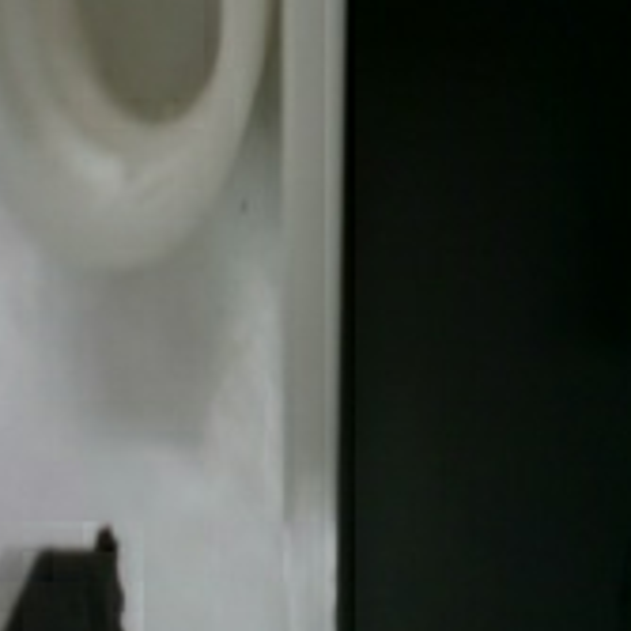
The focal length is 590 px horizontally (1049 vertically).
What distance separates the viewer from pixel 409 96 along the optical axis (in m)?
0.099

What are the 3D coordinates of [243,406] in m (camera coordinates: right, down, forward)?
(-0.013, 0.009, 0.109)

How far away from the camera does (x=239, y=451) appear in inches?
4.37

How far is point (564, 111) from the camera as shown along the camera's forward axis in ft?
0.325

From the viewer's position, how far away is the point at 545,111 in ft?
0.325

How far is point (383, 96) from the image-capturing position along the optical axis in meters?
0.099

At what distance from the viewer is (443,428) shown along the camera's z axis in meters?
0.111

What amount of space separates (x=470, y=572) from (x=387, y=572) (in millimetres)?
17

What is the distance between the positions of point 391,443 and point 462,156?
32mm

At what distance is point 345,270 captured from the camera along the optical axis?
98 mm

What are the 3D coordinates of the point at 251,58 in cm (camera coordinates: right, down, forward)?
(-1.0, -2.3, 9.3)

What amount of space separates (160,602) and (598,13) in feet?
0.323

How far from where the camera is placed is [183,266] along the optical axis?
0.104m

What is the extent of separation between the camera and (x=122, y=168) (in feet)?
0.324

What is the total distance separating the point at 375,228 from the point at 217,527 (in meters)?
0.044

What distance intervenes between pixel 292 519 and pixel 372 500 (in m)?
0.015

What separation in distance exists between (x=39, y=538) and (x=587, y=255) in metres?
0.105

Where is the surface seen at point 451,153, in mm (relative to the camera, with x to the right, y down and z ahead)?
(23, -16, 101)
